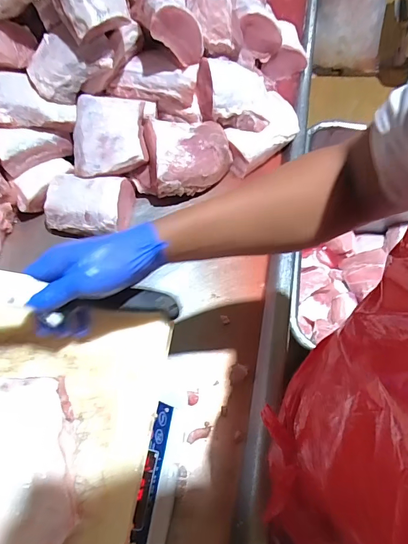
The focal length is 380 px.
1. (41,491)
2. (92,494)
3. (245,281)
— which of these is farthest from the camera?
(245,281)

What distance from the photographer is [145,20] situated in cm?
74.0

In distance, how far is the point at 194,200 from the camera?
31.09 inches

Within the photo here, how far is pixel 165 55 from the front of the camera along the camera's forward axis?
0.788m

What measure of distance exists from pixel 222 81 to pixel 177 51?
0.326 ft

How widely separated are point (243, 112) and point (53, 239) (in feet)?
1.462

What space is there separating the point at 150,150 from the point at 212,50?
25.1cm

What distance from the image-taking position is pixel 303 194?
0.385 m

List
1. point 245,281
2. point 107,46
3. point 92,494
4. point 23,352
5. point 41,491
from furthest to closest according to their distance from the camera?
1. point 107,46
2. point 245,281
3. point 23,352
4. point 92,494
5. point 41,491

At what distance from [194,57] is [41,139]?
330 mm

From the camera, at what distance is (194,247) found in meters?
0.386

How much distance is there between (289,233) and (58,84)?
1.884ft

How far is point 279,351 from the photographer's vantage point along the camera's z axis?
0.595 metres

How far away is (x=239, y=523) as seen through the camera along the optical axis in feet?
1.546

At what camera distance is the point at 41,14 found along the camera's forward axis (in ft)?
2.402

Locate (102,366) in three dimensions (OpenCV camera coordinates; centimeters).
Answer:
(-11.2, 10.7, 41.6)

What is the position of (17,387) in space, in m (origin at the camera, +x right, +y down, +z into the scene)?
(-0.178, 0.112, 0.357)

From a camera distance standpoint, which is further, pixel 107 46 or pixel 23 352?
pixel 107 46

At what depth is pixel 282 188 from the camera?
387 millimetres

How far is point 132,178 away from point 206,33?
317 mm

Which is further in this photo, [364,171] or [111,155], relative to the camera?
[111,155]

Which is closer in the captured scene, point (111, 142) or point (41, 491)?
point (41, 491)

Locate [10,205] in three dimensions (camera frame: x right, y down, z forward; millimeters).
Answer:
(-366, -122, 740)
